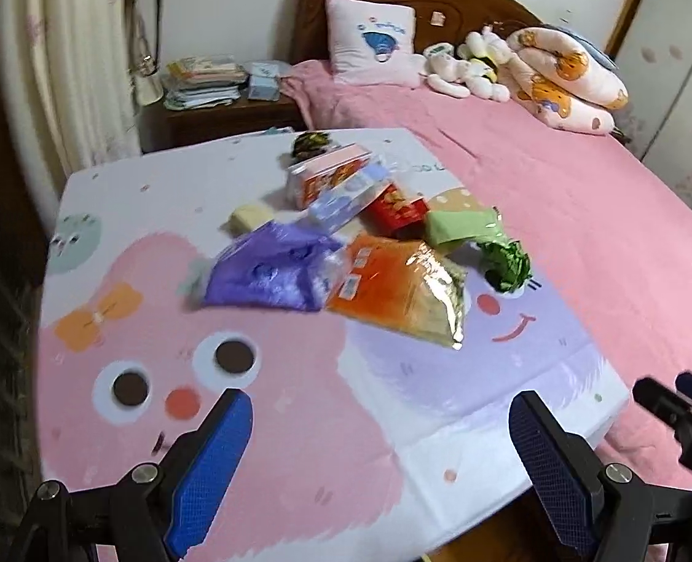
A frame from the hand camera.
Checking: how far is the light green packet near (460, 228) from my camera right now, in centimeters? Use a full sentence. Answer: The camera is separated from the light green packet near (460, 228) by 47.7 cm.
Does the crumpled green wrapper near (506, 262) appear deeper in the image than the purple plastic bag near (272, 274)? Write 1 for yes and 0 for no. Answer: 1
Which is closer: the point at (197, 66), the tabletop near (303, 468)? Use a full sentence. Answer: Of the point at (197, 66) and the tabletop near (303, 468), the one in front from the camera's view is the tabletop near (303, 468).
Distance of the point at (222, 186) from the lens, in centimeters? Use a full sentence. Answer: From where the picture was taken, the point at (222, 186) is about 53.0 cm away.
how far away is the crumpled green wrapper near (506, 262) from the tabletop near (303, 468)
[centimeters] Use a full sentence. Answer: Going straight from the tabletop near (303, 468) to the crumpled green wrapper near (506, 262) covers 36.6 cm.
